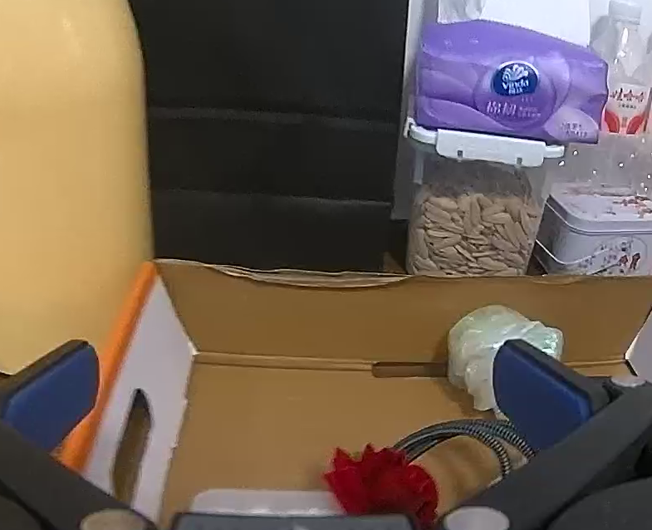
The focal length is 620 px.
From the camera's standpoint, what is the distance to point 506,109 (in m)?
0.411

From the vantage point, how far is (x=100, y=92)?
302 millimetres

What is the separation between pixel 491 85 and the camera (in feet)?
1.328

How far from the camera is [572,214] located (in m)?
0.474

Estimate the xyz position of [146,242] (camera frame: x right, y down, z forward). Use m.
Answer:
(-0.112, -0.013, 0.379)

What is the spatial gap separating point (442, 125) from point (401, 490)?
0.269m

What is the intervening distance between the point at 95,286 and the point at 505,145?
285 mm

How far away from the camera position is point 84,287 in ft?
1.108

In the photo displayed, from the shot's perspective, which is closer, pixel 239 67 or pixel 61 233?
pixel 61 233

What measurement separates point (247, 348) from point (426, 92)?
0.213 meters

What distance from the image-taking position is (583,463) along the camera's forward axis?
76 mm

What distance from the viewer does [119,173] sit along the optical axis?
33.4 centimetres

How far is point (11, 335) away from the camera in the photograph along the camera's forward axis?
1.095ft

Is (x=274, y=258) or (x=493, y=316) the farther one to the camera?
(x=274, y=258)

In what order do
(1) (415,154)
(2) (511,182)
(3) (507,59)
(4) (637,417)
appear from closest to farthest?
1. (4) (637,417)
2. (3) (507,59)
3. (2) (511,182)
4. (1) (415,154)

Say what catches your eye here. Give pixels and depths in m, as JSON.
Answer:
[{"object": "cardboard box", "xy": [419, 297], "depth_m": 0.364}]

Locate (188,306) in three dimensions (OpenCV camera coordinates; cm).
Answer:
(-8.1, 2.6, 36.2)

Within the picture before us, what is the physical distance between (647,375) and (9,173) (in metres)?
0.405
